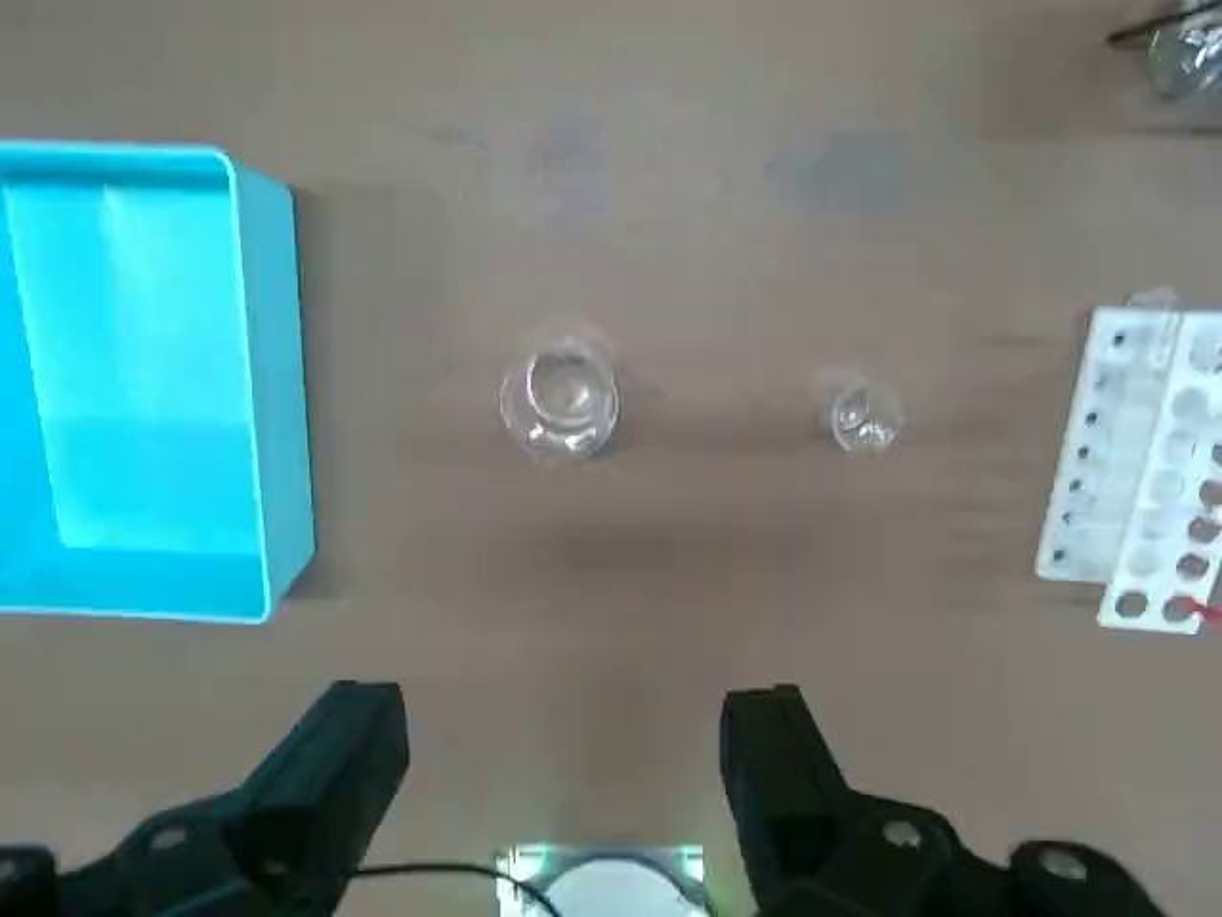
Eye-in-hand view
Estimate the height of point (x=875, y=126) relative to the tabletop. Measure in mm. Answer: 0 mm
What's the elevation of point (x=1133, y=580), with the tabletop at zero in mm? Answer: 97 mm
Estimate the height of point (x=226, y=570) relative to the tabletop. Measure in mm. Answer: 26 mm
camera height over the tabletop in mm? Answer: 583 mm
